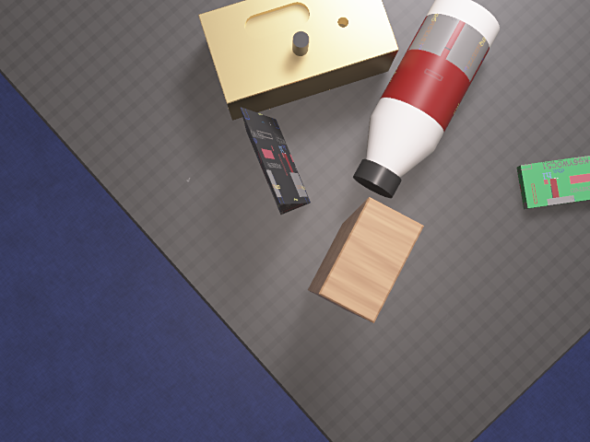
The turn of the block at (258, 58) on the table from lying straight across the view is 18°.
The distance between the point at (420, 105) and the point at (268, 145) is 101 mm.
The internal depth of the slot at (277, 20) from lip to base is 4 mm.
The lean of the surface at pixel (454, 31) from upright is 82°.
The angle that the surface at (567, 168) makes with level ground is 0°.
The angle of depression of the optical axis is 85°.
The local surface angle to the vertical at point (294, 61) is 89°.
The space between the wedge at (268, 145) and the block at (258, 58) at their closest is 9 mm.
